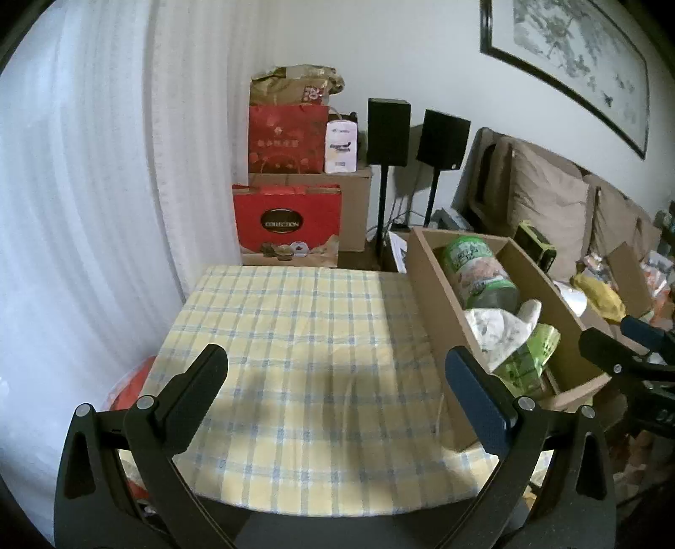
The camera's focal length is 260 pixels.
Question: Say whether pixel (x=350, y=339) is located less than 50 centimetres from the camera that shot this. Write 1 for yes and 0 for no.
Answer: 1

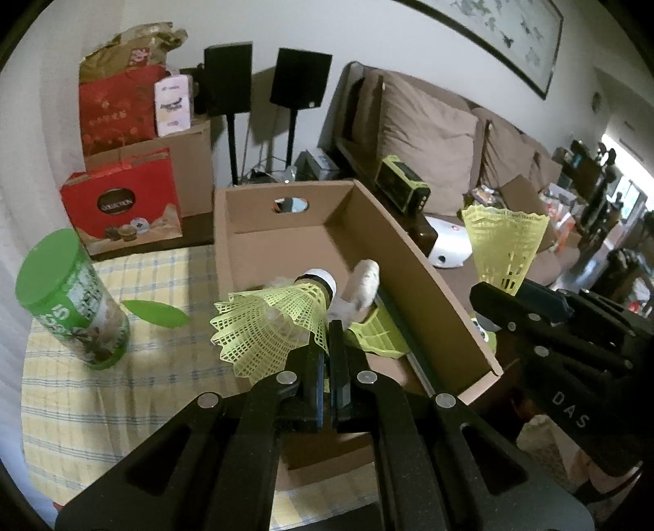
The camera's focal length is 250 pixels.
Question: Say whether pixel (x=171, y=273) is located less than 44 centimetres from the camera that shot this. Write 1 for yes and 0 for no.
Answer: 1

